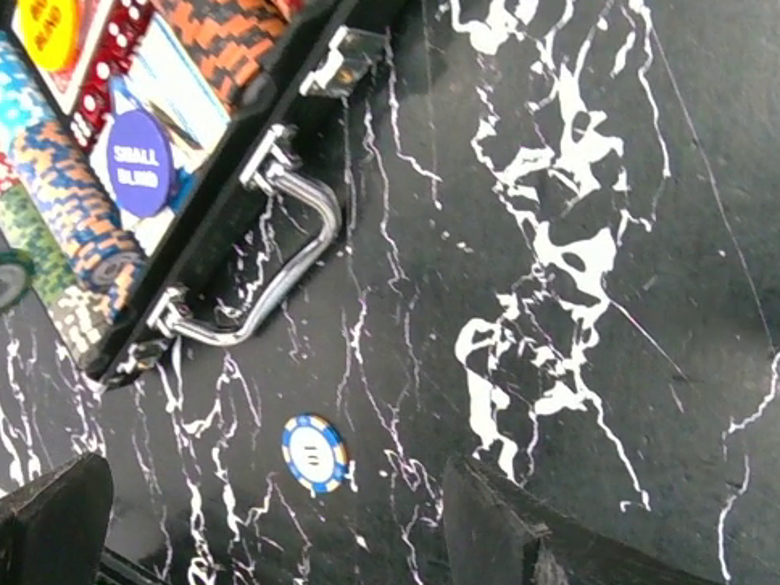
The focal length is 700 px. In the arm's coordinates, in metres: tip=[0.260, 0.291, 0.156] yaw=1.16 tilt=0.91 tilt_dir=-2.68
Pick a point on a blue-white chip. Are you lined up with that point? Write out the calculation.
Blue-white chip: pixel (315, 445)
Going straight down, the gripper lands at: (561, 341)
Gap right in the picture ≈ -0.115 m
Gap up in the picture ≈ -0.074 m
Picture right, in the arm's axes = (cos(yaw), sin(yaw)) = (cos(1.16), sin(1.16)) = (0.399, 0.917)
Picture up, in the arm's axes = (-sin(yaw), cos(yaw)) = (-0.917, 0.399)
Move = gap right × picture right + gap up × picture up = -0.115 × (0.399, 0.917) + (-0.074) × (-0.917, 0.399) = (0.022, -0.135) m
New position = tip + move = (0.260, 0.291) + (0.022, -0.135) = (0.282, 0.156) m
Distance to move = √(0.022² + (-0.135)²) = 0.137 m
Lined up (within 0.02 m)? 0.137 ≥ 0.02, so no
